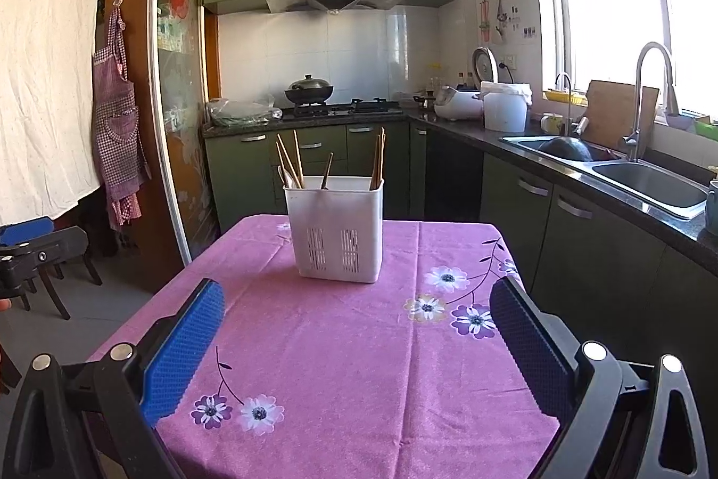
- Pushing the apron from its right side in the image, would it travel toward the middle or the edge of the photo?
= the edge
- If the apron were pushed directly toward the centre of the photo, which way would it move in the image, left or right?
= right
